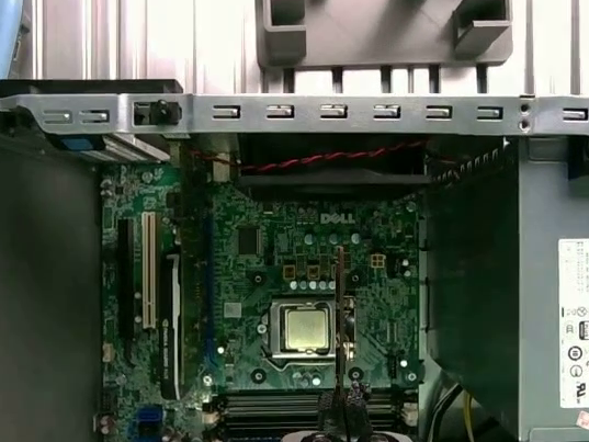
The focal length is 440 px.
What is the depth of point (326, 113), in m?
0.179
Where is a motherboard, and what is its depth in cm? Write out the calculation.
Location: (219, 291)
Opposite edges: (103, 324), (418, 321)
Apparent size = √((418 - 103)² + (324 - 321)²) = 315 px
Real size ≈ 24.2 cm
Distance = focal length × real size / apparent size = 440 × 24.2 / 315 = 33.8 cm
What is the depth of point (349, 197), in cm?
29.8
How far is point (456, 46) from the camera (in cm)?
34.1
